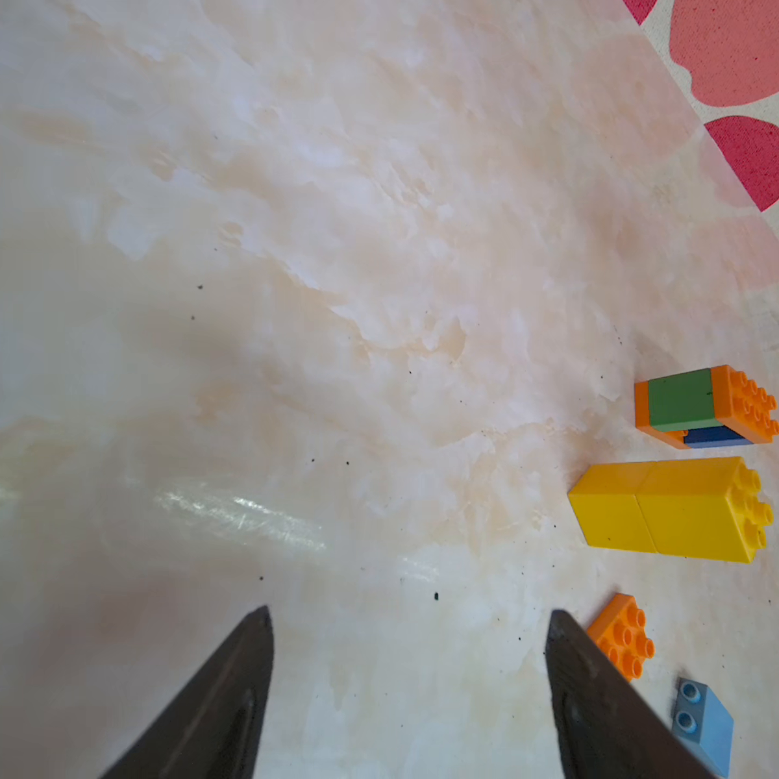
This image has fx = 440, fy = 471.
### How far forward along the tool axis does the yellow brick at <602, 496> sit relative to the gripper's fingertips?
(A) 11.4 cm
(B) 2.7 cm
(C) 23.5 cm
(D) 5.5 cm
A

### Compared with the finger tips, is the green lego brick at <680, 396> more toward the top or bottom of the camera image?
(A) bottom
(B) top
B

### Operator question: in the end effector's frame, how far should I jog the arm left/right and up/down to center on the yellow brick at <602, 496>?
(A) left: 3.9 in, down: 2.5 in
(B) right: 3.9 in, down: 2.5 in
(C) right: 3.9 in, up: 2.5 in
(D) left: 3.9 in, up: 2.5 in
B

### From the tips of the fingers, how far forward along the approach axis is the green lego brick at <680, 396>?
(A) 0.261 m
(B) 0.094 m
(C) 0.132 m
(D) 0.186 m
D

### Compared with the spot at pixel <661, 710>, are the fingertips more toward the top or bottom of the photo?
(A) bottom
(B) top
B

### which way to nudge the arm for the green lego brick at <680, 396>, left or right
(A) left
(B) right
B

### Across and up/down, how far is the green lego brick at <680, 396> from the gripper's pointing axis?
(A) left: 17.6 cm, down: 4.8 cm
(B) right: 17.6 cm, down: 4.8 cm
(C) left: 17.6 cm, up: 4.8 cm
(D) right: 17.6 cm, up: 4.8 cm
B

